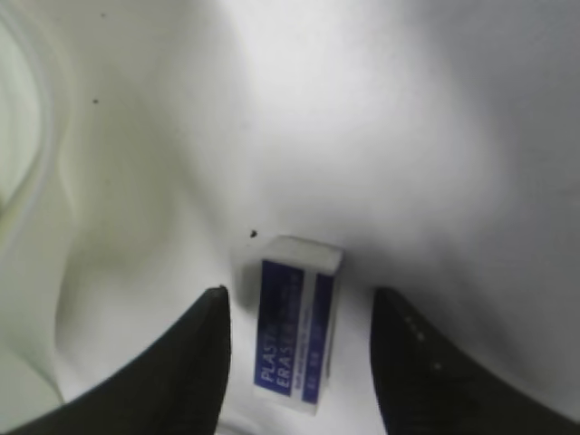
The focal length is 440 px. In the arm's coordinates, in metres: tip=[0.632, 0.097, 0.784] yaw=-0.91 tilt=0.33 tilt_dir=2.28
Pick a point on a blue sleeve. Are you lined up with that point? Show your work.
Blue sleeve: at (297, 335)
Spot straight below the gripper: (300, 314)
Gap right in the picture: about -0.001 m
Gap up in the picture: about -0.008 m
Picture right, in the arm's axes = (cos(yaw), sin(yaw)) = (cos(-0.91), sin(-0.91)) = (0.614, -0.790)
Picture up, in the arm's axes = (-sin(yaw), cos(yaw)) = (0.790, 0.614)
Move = gap right * picture right + gap up * picture up = -0.001 * (0.614, -0.790) + (-0.008) * (0.790, 0.614) = (-0.007, -0.004) m
Target = tip + move = (0.632, 0.097) + (-0.007, -0.004) = (0.625, 0.093) m
Length of the move = sqrt((-0.007)^2 + (-0.004)^2) = 0.008 m
Lined up (within 0.02 m)? 0.008 < 0.02, so yes
